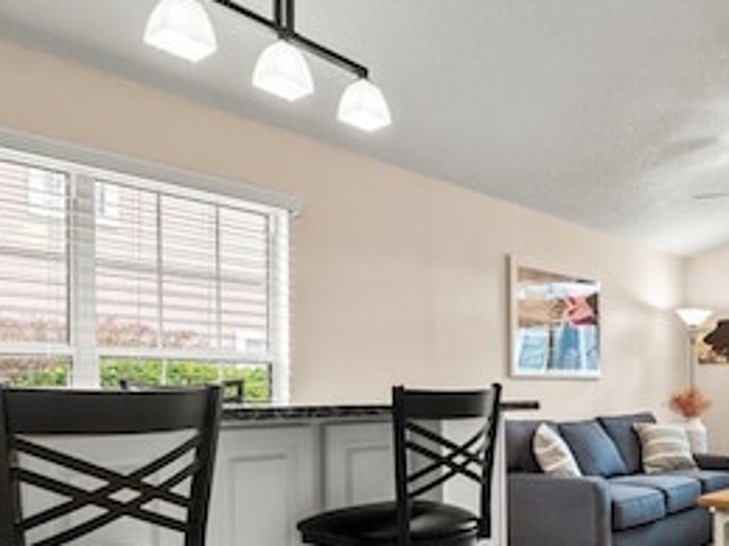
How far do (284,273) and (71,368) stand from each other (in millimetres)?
1100

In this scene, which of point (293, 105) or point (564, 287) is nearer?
point (293, 105)

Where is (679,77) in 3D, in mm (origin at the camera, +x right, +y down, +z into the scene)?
(1722, -1057, 3912)

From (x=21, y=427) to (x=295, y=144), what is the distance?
3183 mm

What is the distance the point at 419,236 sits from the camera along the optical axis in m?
4.70

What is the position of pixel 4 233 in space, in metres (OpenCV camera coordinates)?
(-1.36, -0.11, 3.33)

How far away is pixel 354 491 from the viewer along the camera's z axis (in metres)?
2.08

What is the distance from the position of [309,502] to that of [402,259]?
8.87ft

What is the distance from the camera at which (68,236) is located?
3473mm

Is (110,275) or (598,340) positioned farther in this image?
(598,340)

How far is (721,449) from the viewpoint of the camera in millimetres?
6328

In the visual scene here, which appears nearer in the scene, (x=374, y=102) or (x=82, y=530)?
(x=82, y=530)

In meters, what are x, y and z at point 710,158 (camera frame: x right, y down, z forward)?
(2.44, -0.81, 4.96)

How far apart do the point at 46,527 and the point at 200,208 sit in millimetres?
2401

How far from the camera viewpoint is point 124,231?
3624 mm

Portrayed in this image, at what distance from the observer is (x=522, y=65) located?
12.4ft

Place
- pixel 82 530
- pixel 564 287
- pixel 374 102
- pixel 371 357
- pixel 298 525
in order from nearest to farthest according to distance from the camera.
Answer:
pixel 82 530 < pixel 298 525 < pixel 374 102 < pixel 371 357 < pixel 564 287

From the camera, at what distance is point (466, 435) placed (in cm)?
226

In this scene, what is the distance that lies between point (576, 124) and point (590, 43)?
815 mm

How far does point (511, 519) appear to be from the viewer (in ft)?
13.5

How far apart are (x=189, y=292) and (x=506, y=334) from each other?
234 cm

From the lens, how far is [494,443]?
2.03 meters

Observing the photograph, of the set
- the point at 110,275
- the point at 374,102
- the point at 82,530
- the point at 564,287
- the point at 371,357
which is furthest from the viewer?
the point at 564,287
